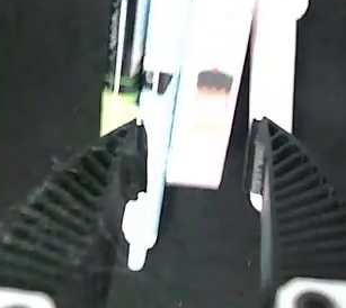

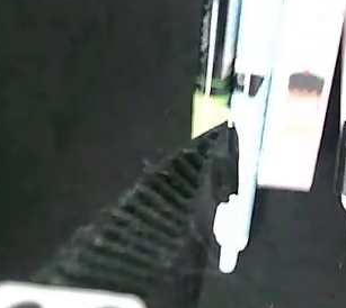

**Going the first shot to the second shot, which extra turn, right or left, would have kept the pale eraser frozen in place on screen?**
Right

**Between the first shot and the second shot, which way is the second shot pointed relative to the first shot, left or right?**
Left

